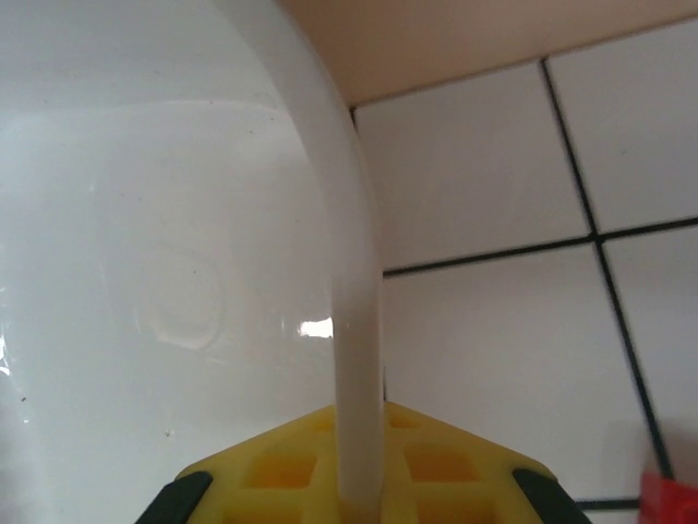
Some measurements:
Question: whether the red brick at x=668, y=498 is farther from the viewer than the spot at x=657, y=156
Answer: No

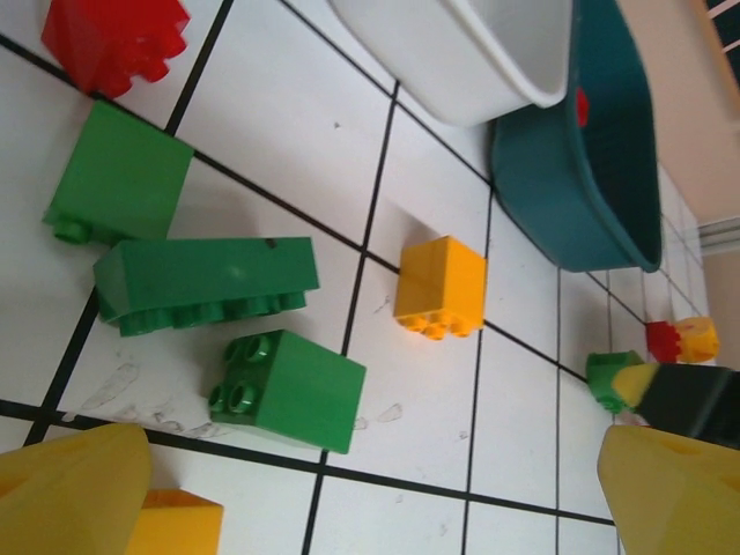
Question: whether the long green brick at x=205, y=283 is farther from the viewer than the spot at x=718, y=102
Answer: No

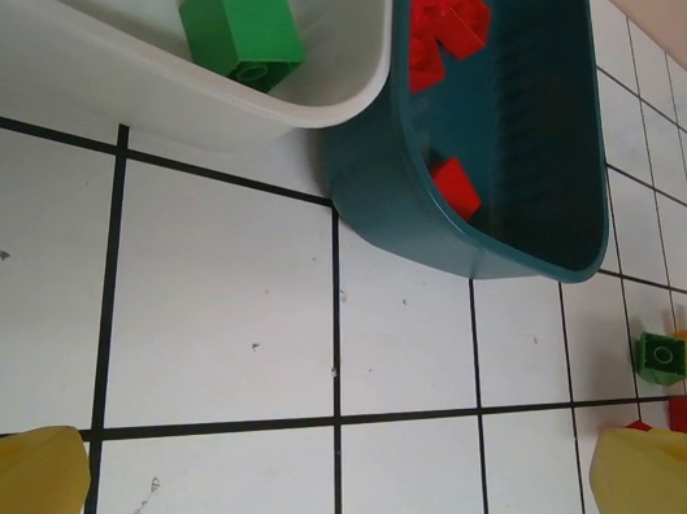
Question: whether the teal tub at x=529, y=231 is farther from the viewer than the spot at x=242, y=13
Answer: Yes

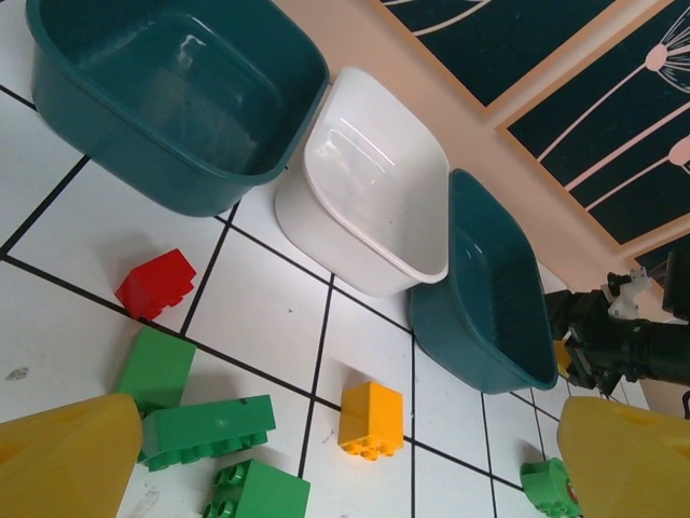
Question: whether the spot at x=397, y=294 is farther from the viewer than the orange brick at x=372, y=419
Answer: Yes

